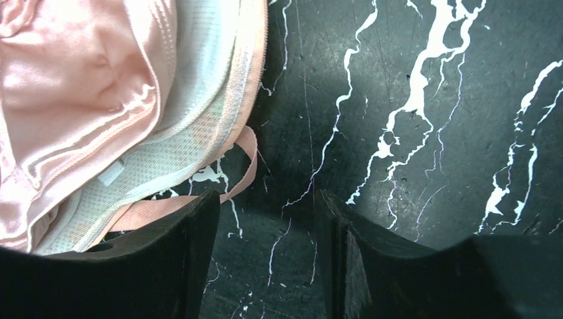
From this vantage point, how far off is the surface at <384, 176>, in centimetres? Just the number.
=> 16.3
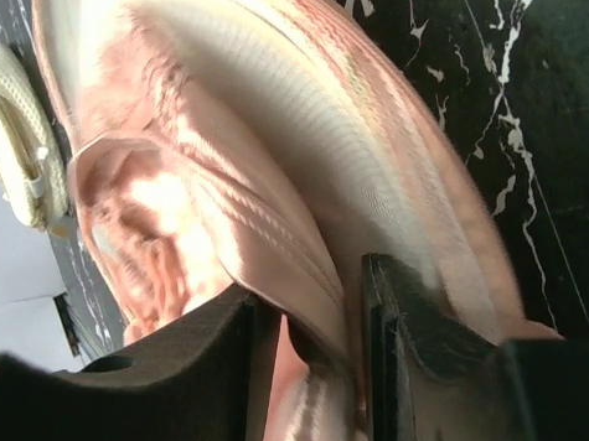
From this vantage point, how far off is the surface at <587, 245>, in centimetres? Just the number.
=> 10.3
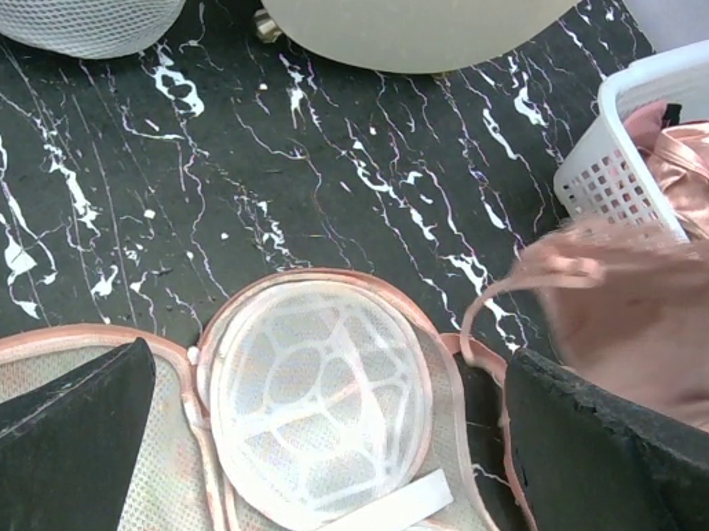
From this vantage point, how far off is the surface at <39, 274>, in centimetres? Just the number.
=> 33.0
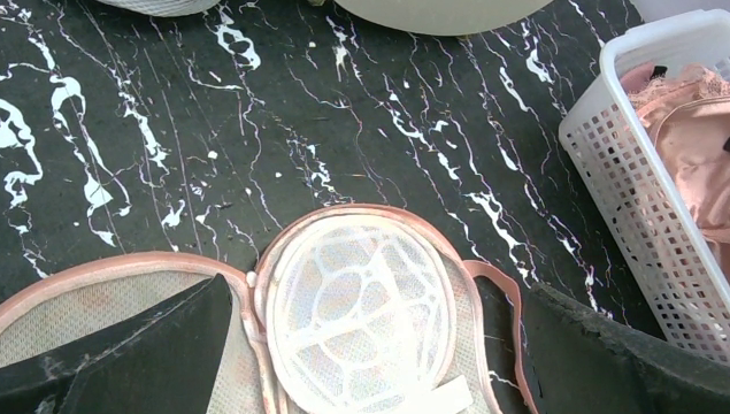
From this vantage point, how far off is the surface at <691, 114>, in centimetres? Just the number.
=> 42.4
